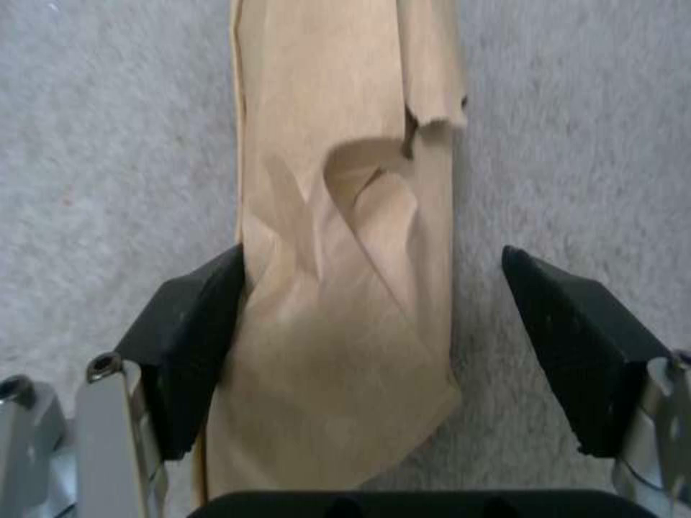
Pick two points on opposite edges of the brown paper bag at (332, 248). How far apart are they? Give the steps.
Physical size ~ 7.1 cm
Edge pixels: (243, 246), (452, 251)
Size in the image = sqrt((452 - 243)**2 + (251 - 246)**2) = 209 px
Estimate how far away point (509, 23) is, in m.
0.154
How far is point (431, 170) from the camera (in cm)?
11.6
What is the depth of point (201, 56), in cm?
16.1
